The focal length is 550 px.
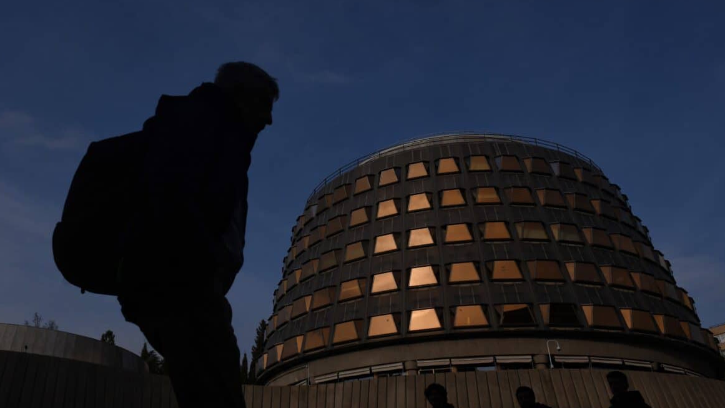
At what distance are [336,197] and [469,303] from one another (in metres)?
17.9

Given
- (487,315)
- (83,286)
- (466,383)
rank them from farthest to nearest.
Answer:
1. (487,315)
2. (466,383)
3. (83,286)

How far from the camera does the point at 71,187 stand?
2414mm

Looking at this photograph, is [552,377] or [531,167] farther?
[531,167]

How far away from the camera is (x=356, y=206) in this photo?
4856 centimetres

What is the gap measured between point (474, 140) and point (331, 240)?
16.2 m

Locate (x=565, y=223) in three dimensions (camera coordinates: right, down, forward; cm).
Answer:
(1619, 155, 4389)

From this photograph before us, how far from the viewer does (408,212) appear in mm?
45213

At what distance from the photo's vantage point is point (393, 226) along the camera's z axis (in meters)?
44.8

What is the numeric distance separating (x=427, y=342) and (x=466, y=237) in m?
8.97

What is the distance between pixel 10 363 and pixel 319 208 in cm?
3858

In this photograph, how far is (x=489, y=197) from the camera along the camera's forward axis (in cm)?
4453

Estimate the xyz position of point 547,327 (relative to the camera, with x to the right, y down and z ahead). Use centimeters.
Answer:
(1244, 826, 3690)

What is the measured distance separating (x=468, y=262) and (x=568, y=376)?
15956 mm

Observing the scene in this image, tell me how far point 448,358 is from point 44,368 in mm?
26541

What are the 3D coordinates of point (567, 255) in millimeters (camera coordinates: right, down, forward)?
(15558, 3940, 41792)

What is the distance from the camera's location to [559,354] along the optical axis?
3656 cm

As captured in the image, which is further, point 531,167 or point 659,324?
point 531,167

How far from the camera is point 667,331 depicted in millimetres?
40122

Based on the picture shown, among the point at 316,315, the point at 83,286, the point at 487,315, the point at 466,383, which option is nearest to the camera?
the point at 83,286

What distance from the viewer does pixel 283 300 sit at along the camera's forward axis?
168 feet

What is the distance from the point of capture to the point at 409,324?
38250 millimetres

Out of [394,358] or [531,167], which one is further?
[531,167]
